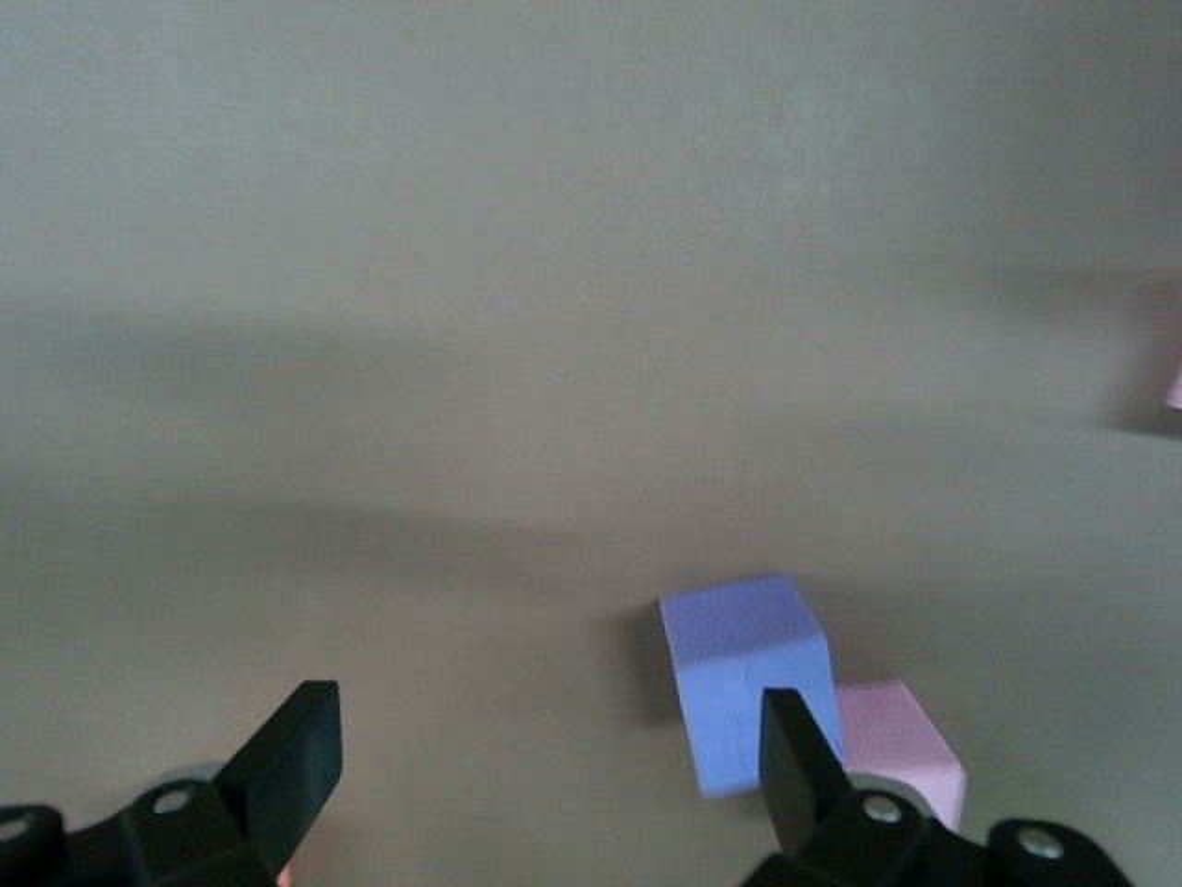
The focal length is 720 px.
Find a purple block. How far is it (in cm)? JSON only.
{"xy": [745, 636], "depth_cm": 27.5}
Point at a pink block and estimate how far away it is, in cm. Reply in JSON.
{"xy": [892, 740], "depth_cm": 30.3}
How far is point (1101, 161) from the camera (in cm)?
27.9
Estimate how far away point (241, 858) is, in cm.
8.5
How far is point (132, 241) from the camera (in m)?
0.278
